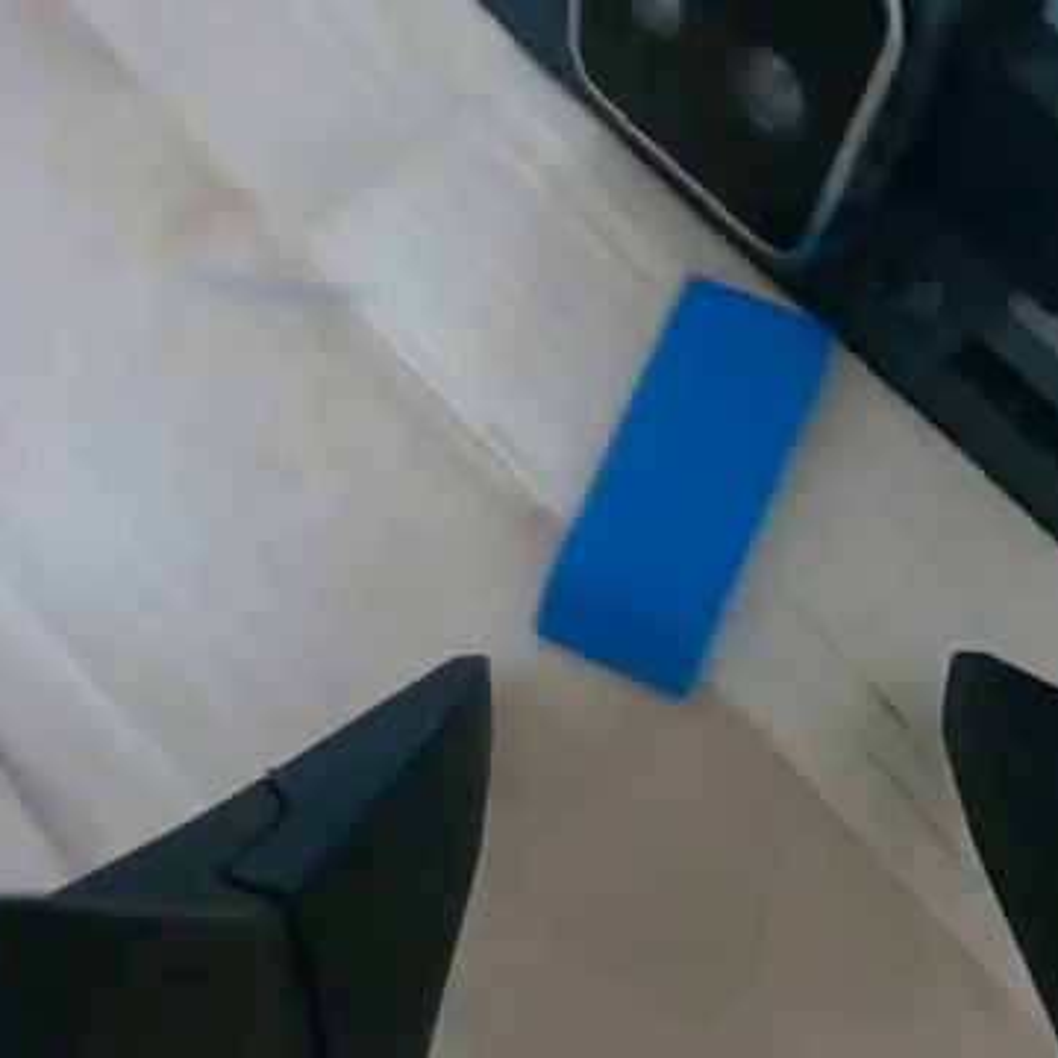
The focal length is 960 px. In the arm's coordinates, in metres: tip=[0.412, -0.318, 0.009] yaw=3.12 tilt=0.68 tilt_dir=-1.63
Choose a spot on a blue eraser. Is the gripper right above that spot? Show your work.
Blue eraser: at (686, 483)
Going straight down, the gripper lands at: (724, 707)
Error right in the image ≈ -0.005 m
Error up in the image ≈ 0.027 m
Image right, in the arm's axes = (cos(yaw), sin(yaw)) = (cos(3.12), sin(3.12)) = (-1.000, 0.022)
Image up, in the arm's axes = (-sin(yaw), cos(yaw)) = (-0.022, -1.000)
Move = error right * image right + error up * image up = -0.005 * (-1.000, 0.022) + 0.027 * (-0.022, -1.000) = (0.004, -0.027) m
Target = tip + move = (0.412, -0.318) + (0.004, -0.027) = (0.416, -0.345) m
Length of the move = sqrt(0.004^2 + (-0.027)^2) = 0.027 m
Lined up (within 0.02 m)? 0.027 >= 0.02, so no
